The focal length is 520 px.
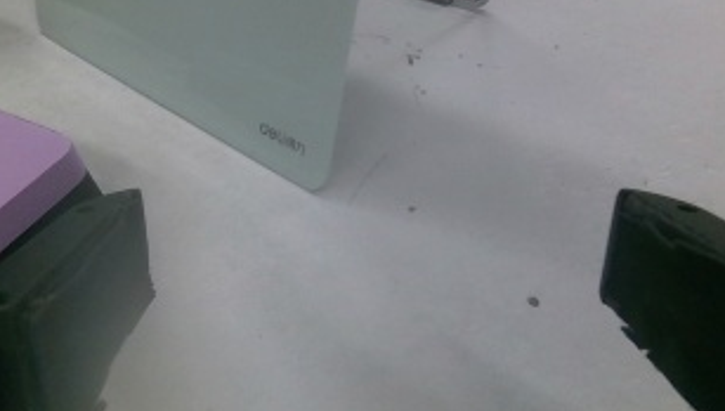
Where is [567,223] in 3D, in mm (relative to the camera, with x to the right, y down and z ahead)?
(63, 5, 164)

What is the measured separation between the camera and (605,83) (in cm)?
20.9

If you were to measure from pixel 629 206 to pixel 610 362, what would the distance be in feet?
0.208

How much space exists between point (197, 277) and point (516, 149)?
0.118 m

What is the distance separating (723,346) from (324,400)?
86 mm

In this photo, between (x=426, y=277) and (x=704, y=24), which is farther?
(x=704, y=24)

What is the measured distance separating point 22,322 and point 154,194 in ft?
0.426

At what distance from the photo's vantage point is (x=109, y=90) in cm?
22.6

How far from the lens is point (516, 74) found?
0.217 meters

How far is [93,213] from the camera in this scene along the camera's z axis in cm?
8.0

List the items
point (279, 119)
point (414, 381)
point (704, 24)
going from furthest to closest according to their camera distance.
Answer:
point (704, 24) > point (279, 119) > point (414, 381)

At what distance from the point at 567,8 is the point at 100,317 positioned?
0.251 meters

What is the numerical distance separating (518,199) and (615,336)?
5.1cm

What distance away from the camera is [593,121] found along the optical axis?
19.5 centimetres

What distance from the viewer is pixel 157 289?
6.04 inches

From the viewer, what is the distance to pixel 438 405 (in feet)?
0.420

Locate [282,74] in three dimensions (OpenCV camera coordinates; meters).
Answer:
(-0.027, -0.044, 0.168)

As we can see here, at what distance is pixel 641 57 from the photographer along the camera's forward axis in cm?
22.0

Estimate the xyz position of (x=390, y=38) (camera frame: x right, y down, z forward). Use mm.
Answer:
(13, -80, 242)

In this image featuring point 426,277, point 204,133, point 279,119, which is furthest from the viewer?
point 204,133

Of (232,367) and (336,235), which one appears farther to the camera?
(336,235)

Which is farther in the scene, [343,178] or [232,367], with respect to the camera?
[343,178]

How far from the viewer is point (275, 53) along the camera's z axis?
0.167m
